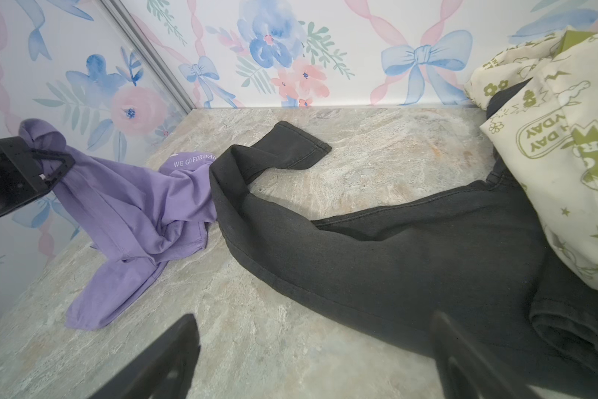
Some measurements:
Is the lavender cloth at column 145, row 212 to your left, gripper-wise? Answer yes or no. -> yes
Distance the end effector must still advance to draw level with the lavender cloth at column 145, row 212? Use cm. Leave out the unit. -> 27.9
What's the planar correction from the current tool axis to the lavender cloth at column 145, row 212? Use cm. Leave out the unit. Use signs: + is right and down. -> [-26.8, 12.7]
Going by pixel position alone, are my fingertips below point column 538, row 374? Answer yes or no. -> no
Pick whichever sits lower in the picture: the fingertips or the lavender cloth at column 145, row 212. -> the fingertips
